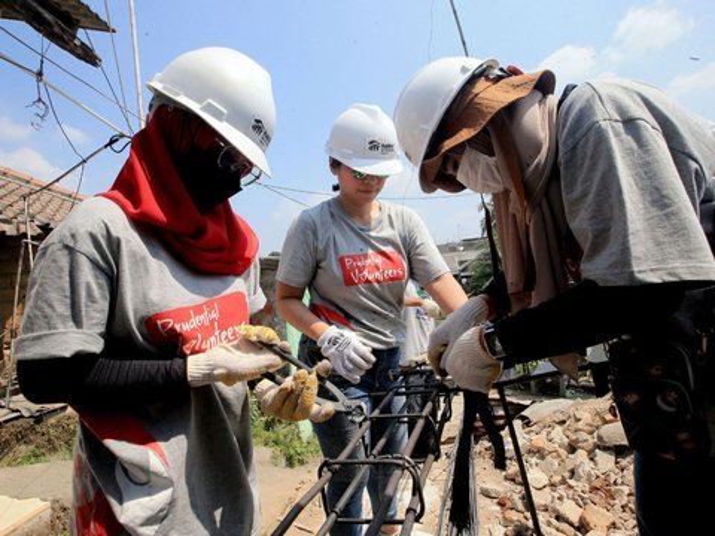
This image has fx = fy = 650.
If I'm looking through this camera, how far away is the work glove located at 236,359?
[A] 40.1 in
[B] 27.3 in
A
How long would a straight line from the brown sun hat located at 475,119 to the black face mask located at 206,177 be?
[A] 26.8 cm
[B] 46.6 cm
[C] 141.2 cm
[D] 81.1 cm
B
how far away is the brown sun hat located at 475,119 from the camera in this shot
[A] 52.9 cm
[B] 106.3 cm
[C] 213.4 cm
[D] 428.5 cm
B
